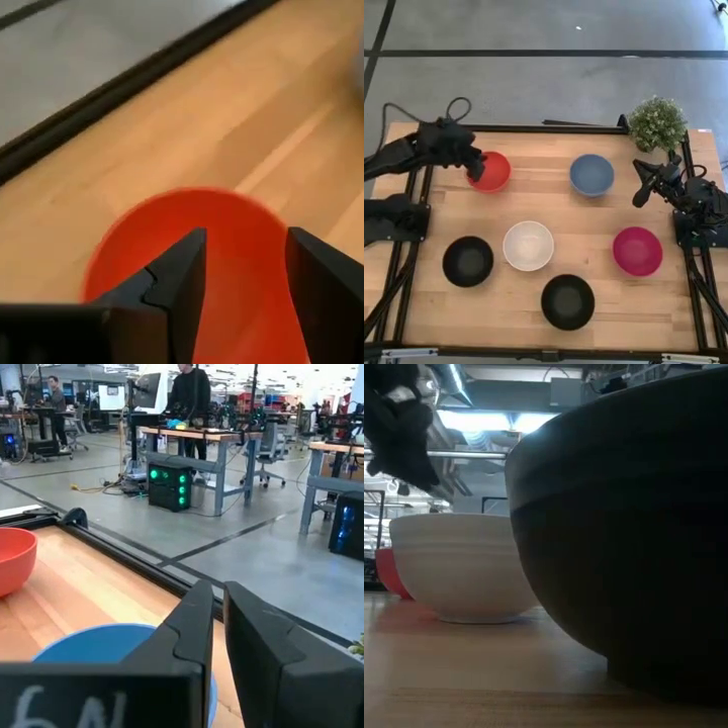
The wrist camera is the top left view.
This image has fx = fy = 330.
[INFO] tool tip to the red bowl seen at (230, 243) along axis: 5.6 in
